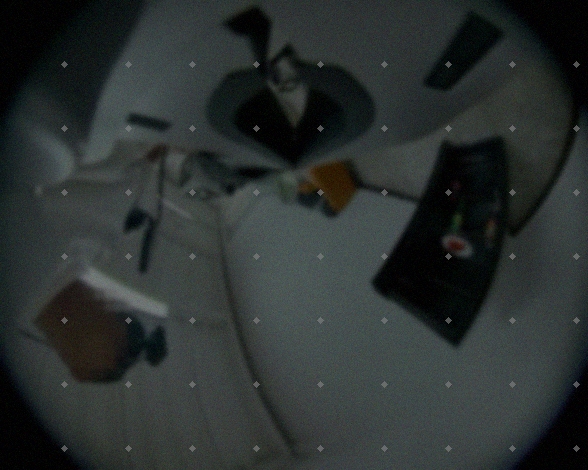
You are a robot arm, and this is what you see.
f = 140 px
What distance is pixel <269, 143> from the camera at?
76mm
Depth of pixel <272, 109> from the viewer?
73mm
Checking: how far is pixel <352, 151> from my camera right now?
73mm
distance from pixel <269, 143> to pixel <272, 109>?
26mm
